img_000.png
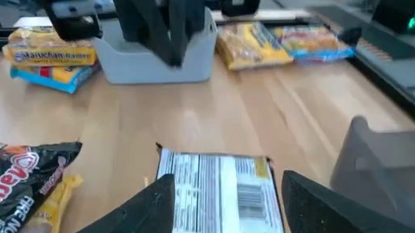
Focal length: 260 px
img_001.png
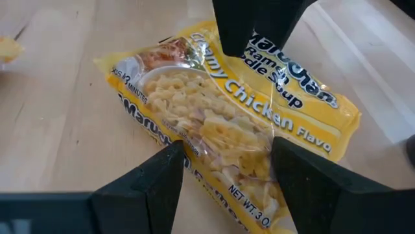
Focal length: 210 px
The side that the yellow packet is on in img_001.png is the left.
